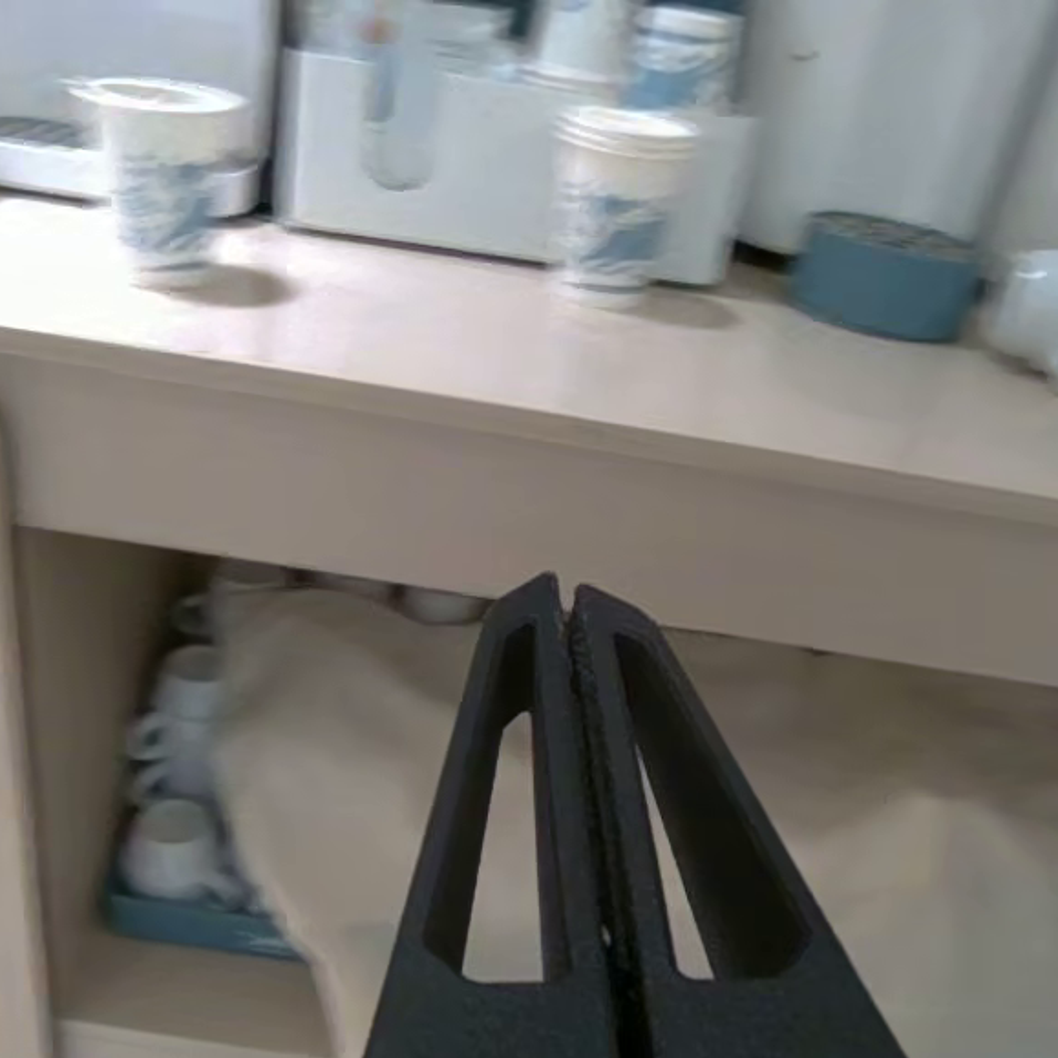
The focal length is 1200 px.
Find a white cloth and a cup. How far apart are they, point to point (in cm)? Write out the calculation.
White cloth: pixel (962, 792), depth ≈ 81.9 cm
Cup: pixel (629, 148), depth ≈ 65.3 cm
Difference across the image ≈ 44.6 cm
Depth difference = 81.9 - 65.3 = 16.6 cm
Total distance = √(difference across the image² + depth difference²) = √(44.6² + 16.6²) = 47.6 cm
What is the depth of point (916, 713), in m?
0.875
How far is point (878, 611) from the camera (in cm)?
60.0
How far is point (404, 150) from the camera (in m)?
0.717
